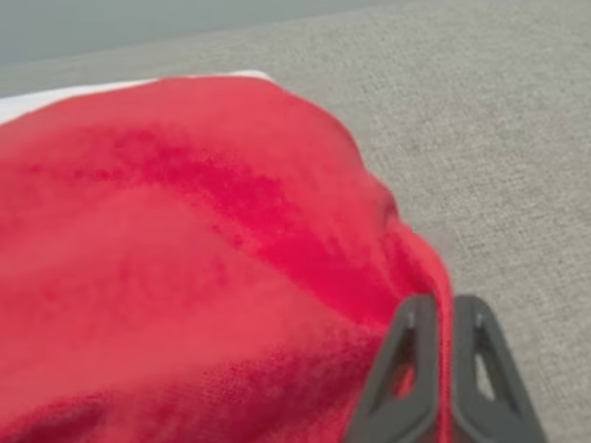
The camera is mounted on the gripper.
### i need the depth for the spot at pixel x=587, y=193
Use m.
0.183 m

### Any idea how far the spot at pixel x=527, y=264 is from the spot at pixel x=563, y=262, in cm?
1.0 cm

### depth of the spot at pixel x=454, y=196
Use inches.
7.5 in

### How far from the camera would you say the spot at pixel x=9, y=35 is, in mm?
582 mm

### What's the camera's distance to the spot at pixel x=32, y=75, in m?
0.298 m

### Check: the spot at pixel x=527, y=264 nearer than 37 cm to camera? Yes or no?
yes

